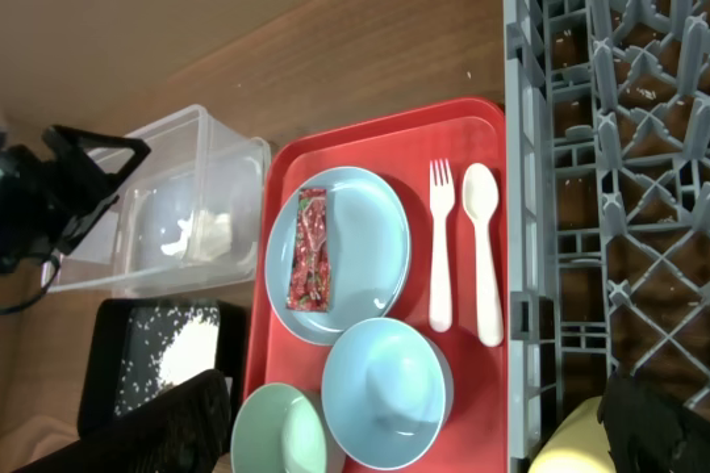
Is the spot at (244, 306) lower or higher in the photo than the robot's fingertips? higher
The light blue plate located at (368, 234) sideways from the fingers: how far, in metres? left: 0.050
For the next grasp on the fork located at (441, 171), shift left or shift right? right
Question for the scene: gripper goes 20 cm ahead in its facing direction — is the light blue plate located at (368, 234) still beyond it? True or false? true
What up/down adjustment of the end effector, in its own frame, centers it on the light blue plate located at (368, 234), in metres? down: 0.111
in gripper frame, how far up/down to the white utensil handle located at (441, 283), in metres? down: 0.127
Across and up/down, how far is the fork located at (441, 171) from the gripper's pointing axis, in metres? right: 0.022 / down: 0.043
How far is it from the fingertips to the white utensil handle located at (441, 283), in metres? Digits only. 0.290
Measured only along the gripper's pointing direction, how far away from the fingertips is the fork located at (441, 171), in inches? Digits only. 12.8
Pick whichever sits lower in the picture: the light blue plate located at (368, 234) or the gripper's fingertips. the gripper's fingertips
